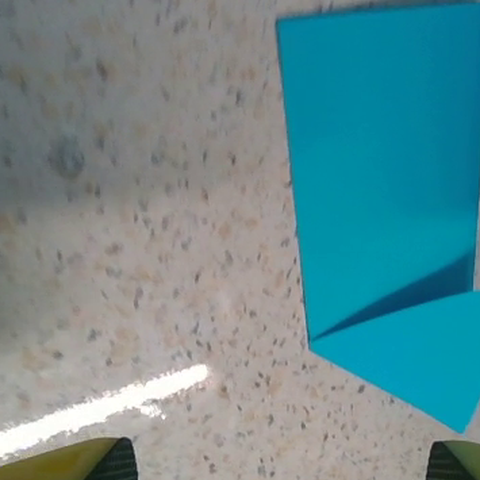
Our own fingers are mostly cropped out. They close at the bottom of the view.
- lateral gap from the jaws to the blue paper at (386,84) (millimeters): right by 33
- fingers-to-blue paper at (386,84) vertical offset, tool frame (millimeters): up by 50
